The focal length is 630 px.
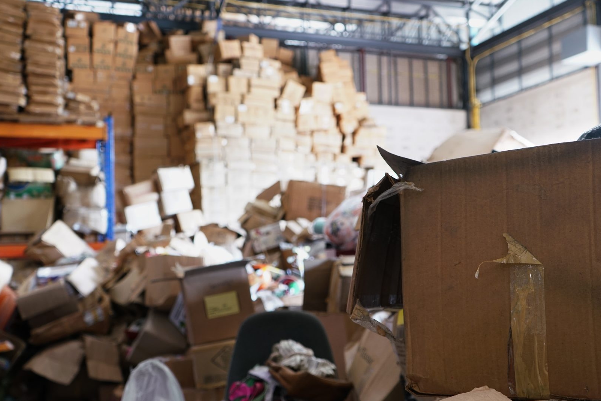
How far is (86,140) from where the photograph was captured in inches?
248

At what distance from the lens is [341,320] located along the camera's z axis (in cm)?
288

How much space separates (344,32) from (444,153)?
337 inches

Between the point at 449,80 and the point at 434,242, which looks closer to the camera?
the point at 434,242

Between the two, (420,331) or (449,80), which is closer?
(420,331)

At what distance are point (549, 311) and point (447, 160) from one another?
297mm

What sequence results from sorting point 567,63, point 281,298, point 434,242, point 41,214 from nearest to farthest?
point 434,242 → point 281,298 → point 41,214 → point 567,63

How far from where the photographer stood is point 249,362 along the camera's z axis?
227 cm

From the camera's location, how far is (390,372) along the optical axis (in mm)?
2025

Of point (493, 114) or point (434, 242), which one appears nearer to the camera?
point (434, 242)

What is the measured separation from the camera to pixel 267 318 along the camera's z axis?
2.30 meters

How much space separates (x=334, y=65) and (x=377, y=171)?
1.63m

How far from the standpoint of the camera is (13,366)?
453 cm

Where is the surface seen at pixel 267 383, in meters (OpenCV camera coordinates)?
(-0.11, 0.60, 2.01)

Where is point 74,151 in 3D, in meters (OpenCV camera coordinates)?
(-2.33, -0.49, 6.69)

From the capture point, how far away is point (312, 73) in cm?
967

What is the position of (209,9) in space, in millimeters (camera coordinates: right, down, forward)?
(-1292, -2730, 9272)

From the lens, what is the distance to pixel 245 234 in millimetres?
5981

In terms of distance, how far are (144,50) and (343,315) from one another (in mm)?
6604

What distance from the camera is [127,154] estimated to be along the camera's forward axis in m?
8.26

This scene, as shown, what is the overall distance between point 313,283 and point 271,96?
207 inches

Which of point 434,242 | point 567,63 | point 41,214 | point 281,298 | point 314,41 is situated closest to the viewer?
point 434,242

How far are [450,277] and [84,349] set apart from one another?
3.84m
